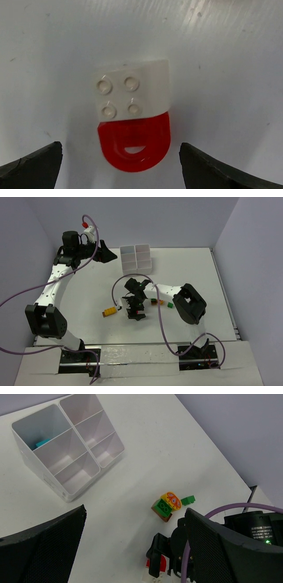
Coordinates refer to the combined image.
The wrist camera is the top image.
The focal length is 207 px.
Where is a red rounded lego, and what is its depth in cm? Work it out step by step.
Position in the image: (134, 142)
Endpoints: (102, 150), (170, 139)
Span in the image = √((170 - 102)² + (150 - 139)²) = 69 px
Actual span ≈ 4.8 cm
Distance from the camera = focal length · actual span / span in the image = 207 · 4.8 / 69 = 14.4 cm
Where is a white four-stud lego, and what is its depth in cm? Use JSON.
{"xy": [130, 91], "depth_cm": 12.2}
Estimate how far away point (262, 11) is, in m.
0.117
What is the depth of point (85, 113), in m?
0.152
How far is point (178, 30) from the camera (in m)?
0.125
